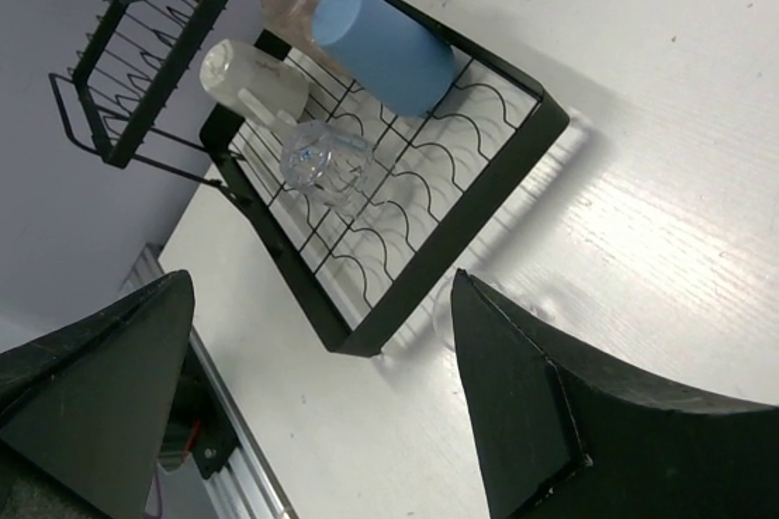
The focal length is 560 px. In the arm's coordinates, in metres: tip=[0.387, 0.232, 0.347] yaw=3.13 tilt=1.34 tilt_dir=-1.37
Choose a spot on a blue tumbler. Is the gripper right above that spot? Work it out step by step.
Blue tumbler: at (402, 63)
Where the gripper would land: (656, 378)
Error right in the image: about -0.134 m
Error up in the image: about 0.275 m
Image right, in the arm's axes = (cos(yaw), sin(yaw)) = (cos(3.13), sin(3.13)) = (-1.000, 0.012)
Image up, in the arm's axes = (-sin(yaw), cos(yaw)) = (-0.012, -1.000)
Move = error right * image right + error up * image up = -0.134 * (-1.000, 0.012) + 0.275 * (-0.012, -1.000) = (0.131, -0.277) m
New position = tip + move = (0.387, 0.232) + (0.131, -0.277) = (0.518, -0.045) m
Distance to move = sqrt(0.131^2 + (-0.277)^2) = 0.306 m
Lined up (within 0.02 m)? 0.306 >= 0.02, so no
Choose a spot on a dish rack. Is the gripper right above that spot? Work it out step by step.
Dish rack: at (359, 270)
Where the gripper would land: (656, 378)
Error right in the image: about -0.253 m
Error up in the image: about 0.122 m
Image right, in the arm's axes = (cos(yaw), sin(yaw)) = (cos(3.13), sin(3.13)) = (-1.000, 0.012)
Image up, in the arm's axes = (-sin(yaw), cos(yaw)) = (-0.012, -1.000)
Move = error right * image right + error up * image up = -0.253 * (-1.000, 0.012) + 0.122 * (-0.012, -1.000) = (0.252, -0.125) m
New position = tip + move = (0.387, 0.232) + (0.252, -0.125) = (0.639, 0.107) m
Distance to move = sqrt(0.252^2 + (-0.125)^2) = 0.281 m
Lined up (within 0.02 m)? 0.281 >= 0.02, so no
